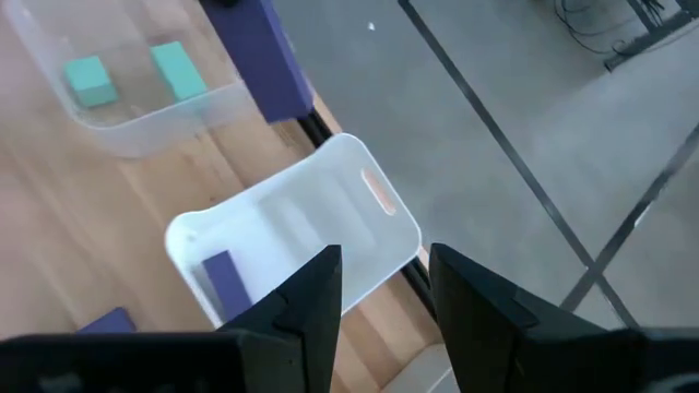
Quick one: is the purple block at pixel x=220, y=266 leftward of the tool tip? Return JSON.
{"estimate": true}
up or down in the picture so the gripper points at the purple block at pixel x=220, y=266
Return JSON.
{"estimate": "down"}
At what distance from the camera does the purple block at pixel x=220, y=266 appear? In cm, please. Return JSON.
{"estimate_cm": 32.5}
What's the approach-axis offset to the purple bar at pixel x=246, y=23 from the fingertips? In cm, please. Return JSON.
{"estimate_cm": 8.0}
